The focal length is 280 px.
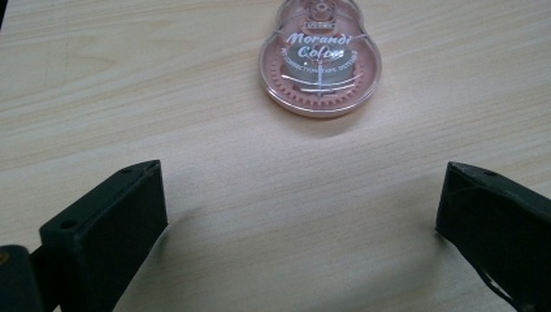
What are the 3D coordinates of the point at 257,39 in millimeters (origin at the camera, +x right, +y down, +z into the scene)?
(-9, -60, 144)

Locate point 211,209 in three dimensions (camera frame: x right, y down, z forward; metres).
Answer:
(-0.024, 0.020, 0.103)

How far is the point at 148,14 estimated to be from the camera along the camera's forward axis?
6.13 inches

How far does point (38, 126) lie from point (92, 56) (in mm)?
43

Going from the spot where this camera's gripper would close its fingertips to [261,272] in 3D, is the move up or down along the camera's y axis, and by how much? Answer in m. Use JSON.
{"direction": "down", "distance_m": 0.031}

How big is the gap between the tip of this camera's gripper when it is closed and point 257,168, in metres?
0.017

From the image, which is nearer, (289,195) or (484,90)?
(289,195)

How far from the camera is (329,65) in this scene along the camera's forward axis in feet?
0.371

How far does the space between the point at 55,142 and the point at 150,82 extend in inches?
1.84

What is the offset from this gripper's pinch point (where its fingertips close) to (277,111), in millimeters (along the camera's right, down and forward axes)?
(-9, -27, 9)

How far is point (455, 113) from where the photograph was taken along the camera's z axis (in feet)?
0.393

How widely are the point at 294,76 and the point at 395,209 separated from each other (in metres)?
0.065

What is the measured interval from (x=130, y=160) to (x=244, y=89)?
0.057m

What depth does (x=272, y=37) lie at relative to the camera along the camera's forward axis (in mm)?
127

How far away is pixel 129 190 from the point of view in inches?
2.73

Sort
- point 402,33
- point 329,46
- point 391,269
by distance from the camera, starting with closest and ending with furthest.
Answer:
point 391,269, point 329,46, point 402,33

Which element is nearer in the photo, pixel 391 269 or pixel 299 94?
pixel 391 269

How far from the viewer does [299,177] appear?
0.108 meters

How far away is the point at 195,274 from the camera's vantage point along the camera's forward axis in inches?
3.65

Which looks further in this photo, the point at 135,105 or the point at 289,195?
the point at 135,105

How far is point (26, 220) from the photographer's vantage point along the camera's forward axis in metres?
0.103

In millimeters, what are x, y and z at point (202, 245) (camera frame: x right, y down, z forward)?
(-25, 31, 97)

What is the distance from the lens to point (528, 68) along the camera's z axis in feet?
0.430

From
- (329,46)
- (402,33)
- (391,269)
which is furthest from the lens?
(402,33)

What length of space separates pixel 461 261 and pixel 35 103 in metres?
0.185

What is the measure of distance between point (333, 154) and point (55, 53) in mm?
148

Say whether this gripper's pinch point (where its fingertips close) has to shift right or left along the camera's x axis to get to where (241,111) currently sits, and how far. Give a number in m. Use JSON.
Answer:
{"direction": "left", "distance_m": 0.025}
